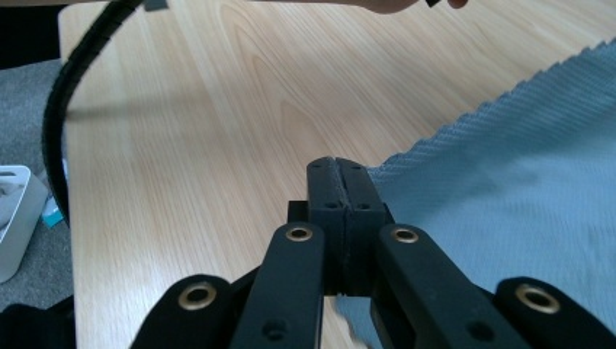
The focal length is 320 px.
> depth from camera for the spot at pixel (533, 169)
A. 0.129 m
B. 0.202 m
B
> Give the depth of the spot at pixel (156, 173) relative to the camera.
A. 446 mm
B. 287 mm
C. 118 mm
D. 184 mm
D
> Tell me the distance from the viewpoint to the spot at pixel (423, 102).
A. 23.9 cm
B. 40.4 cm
A
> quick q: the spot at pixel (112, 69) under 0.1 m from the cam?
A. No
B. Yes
A
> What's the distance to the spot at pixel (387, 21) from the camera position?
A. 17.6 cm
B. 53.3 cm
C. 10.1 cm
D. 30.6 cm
D
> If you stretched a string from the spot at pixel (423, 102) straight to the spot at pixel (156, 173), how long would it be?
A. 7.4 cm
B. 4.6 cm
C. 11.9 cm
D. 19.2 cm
D
